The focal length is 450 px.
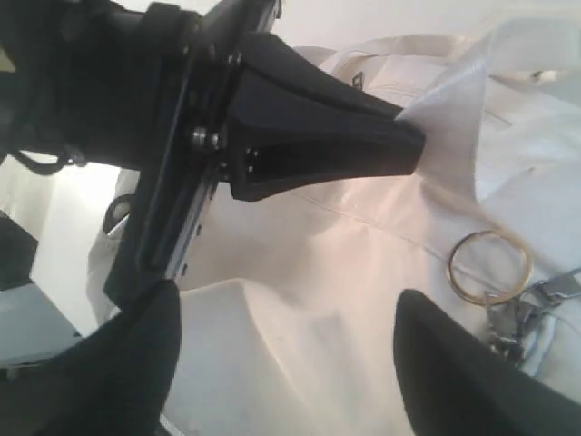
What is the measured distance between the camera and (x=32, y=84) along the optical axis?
0.16 metres

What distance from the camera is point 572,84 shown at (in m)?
0.28

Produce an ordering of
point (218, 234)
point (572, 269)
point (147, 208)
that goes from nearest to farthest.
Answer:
point (147, 208) → point (572, 269) → point (218, 234)

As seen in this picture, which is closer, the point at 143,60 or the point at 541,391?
the point at 541,391

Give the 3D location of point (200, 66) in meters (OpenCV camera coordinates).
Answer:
(-0.031, -0.045, 0.155)

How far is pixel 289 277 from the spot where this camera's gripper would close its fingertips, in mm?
234

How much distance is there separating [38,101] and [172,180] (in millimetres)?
61

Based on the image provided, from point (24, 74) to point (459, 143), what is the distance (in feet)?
0.52

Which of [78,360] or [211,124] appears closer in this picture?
[78,360]

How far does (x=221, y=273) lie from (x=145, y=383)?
0.28 m

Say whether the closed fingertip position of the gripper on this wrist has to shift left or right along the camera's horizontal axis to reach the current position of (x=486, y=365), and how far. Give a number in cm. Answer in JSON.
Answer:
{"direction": "right", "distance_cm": 3.6}

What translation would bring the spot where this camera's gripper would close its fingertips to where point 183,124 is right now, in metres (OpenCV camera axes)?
(-0.036, -0.057, 0.035)

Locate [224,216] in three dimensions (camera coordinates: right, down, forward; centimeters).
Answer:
(-5.7, 1.6, 39.1)

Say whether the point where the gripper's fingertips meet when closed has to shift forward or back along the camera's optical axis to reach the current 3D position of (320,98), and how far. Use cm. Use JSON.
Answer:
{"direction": "forward", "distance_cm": 4.4}

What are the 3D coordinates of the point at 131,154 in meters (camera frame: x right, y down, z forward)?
(-0.060, -0.016, 0.169)

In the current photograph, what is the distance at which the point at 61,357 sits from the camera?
0.261ft

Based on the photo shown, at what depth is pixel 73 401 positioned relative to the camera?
0.07m

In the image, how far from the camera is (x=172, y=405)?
334mm

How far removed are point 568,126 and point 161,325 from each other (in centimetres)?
26.4

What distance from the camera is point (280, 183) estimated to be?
0.18 meters

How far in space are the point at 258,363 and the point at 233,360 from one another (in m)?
0.02

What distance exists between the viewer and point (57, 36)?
158 mm

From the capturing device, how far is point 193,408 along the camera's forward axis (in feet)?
1.08

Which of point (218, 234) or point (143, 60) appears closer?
point (143, 60)

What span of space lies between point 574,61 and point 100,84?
0.28m

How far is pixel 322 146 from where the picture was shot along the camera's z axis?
6.86 inches

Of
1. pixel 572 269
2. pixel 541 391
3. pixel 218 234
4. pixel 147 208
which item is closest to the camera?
pixel 541 391
